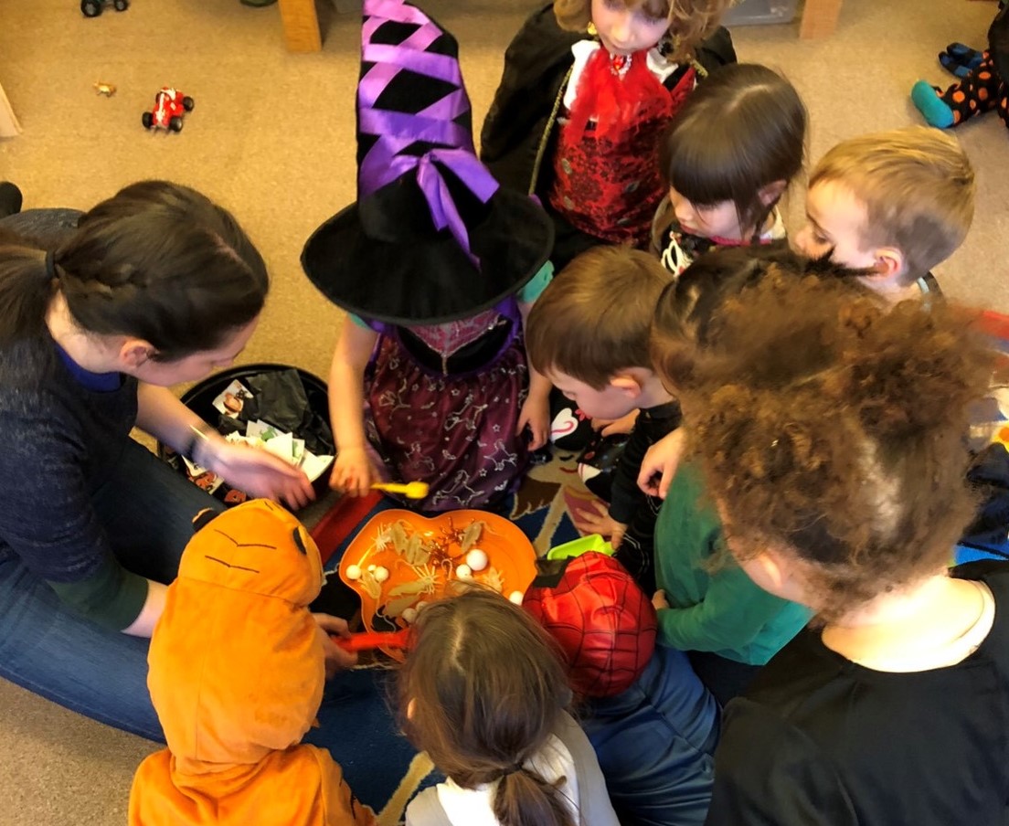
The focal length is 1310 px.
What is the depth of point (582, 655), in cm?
129.3
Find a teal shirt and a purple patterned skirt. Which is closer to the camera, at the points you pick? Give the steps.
Teal shirt: at (716, 590), depth: about 125.7 cm
Purple patterned skirt: at (448, 426), depth: about 163.3 cm
Comparison: 125.7 < 163.3
Closer: teal shirt
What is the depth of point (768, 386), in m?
1.013
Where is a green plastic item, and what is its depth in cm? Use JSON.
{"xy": [581, 547], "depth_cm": 157.6}
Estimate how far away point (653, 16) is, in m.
1.535
